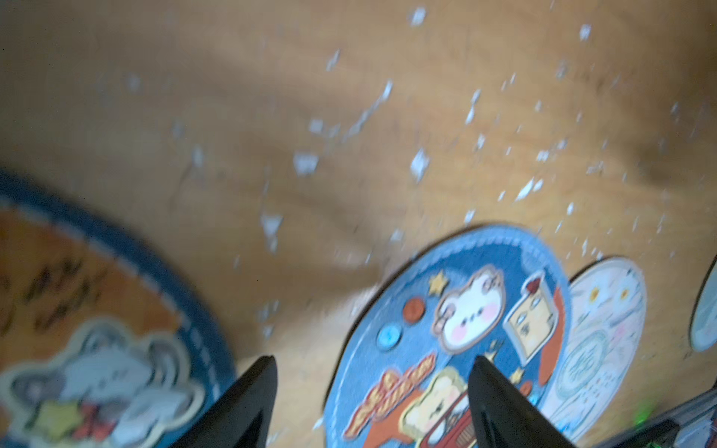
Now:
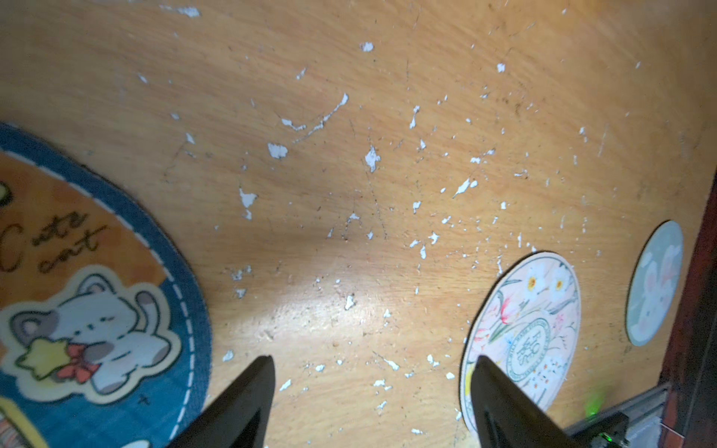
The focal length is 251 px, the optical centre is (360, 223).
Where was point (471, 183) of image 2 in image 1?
[535, 184]
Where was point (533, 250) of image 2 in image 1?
[599, 257]
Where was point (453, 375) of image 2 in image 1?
hidden
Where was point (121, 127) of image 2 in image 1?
[113, 149]
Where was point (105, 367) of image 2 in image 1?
[123, 424]
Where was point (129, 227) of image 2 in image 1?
[135, 270]
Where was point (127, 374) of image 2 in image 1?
[147, 430]
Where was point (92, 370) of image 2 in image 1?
[109, 429]
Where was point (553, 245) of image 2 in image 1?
[622, 249]
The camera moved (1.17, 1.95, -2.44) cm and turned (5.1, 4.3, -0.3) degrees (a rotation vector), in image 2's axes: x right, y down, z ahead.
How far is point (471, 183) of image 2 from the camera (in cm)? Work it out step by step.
Match in image 1: (535, 184)
Lens distortion: small
Without the rotation = (535, 184) rotated by (-5.1, -4.3, 0.3) degrees = (507, 209)
Shift in x = 507 − 471 = 36 px
Pixels from centre = 507 − 360 = 147 px
Depth = (focal length × move right − pixels from centre × move ahead) ÷ shift = (251 × 1.17 − 147 × (-2.44)) ÷ 36 = (293.67 − (-358.68)) ÷ 36 = 652.35 ÷ 36 = 18.1 cm
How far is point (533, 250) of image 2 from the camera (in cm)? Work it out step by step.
Match in image 1: (599, 257)
Lens distortion: small
Without the rotation = (599, 257) rotated by (-5.1, -4.3, 0.3) degrees = (569, 278)
Shift in x = 569 − 533 = 36 px
Pixels from centre = 569 − 360 = 209 px
Depth = (focal length × move right − pixels from centre × move ahead) ÷ shift = (251 × 1.17 − 209 × (-2.44)) ÷ 36 = (293.67 − (-509.96)) ÷ 36 = 803.63 ÷ 36 = 22.3 cm
